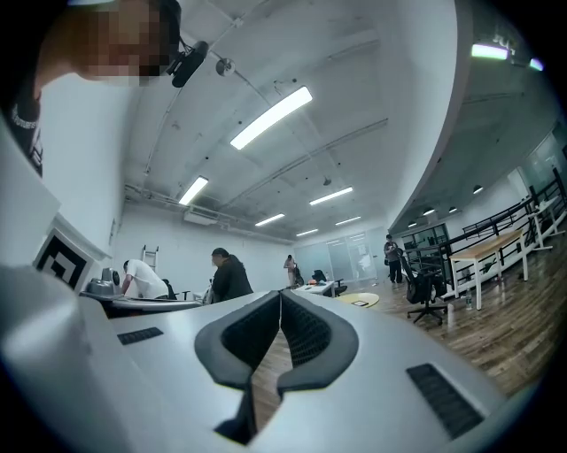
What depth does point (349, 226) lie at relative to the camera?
647.3 centimetres

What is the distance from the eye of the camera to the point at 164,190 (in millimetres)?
2863

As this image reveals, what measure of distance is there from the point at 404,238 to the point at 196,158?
11.00 metres

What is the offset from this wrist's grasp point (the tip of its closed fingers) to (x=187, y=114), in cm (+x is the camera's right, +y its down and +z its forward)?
(-143.8, -173.4, 132.9)

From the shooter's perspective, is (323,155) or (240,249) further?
(240,249)

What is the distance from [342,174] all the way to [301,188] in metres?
1.40

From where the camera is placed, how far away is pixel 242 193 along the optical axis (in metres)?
3.81

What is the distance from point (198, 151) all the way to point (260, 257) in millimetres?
4991

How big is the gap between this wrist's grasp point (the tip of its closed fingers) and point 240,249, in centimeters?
559.9

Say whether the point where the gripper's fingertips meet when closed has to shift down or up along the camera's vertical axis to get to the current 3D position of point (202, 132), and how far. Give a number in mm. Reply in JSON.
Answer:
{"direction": "up", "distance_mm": 1614}

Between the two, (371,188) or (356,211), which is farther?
(356,211)

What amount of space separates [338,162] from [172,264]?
18.174 feet

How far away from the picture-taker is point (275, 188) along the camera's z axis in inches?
168.67

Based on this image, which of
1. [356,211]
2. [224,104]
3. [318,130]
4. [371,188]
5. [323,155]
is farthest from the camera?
[356,211]

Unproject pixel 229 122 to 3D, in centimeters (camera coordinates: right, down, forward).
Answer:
(-85.5, -164.9, 177.4)

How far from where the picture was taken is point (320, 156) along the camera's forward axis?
3.09m

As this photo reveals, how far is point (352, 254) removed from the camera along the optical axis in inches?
243.31

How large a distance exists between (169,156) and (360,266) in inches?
315.61

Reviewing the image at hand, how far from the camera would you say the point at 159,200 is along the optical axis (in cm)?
291.9

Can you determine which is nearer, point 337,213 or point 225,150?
point 225,150

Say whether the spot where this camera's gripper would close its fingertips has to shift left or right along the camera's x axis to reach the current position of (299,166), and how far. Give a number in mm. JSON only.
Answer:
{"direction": "right", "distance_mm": 493}

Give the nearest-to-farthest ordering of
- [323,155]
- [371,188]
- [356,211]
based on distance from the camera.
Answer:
[323,155] < [371,188] < [356,211]

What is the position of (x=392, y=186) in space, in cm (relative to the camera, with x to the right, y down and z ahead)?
(334.6, -115.2, 330.3)

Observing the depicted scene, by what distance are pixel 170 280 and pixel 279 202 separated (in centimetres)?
450.9

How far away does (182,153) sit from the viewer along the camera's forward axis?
6.812 feet

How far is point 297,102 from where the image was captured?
119.0 centimetres

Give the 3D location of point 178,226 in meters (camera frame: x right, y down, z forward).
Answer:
(-3.241, 0.091, 3.586)
